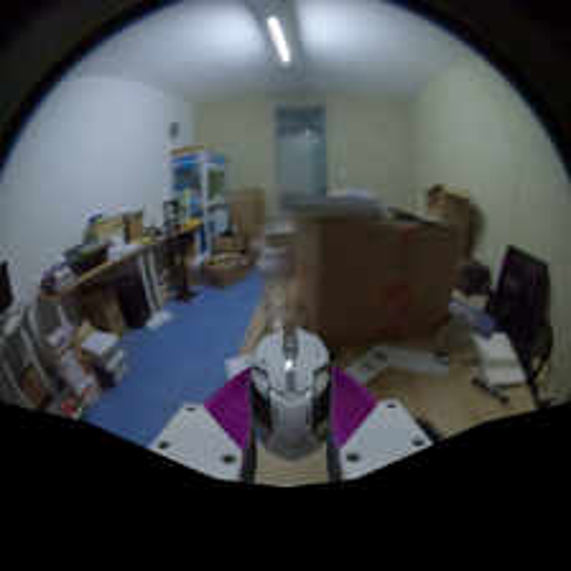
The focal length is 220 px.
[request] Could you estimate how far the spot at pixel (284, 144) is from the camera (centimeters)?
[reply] 324
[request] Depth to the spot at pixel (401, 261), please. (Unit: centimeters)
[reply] 45
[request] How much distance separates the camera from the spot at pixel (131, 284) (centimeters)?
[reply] 172
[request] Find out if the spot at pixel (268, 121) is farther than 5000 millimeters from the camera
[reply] no
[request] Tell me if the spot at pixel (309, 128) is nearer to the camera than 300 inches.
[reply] yes
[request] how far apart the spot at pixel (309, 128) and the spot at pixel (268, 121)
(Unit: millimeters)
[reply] 727
